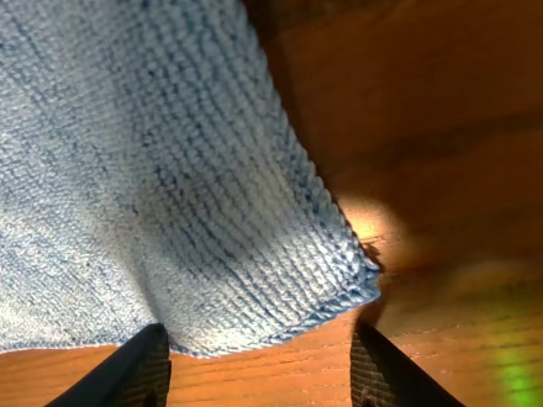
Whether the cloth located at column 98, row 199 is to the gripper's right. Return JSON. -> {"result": false}
